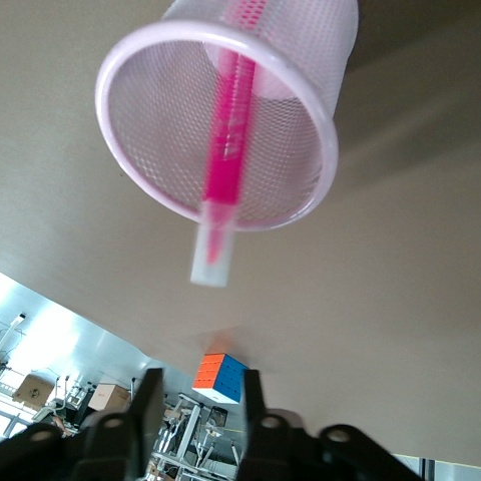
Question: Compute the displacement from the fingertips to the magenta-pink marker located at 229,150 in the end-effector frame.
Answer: Looks like 0.5 inches to the right, 3.8 inches up and 0.7 inches back.

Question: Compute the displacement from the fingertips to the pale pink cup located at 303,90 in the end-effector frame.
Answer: Looks like 1.2 inches to the right, 4.3 inches up and 2.0 inches back.

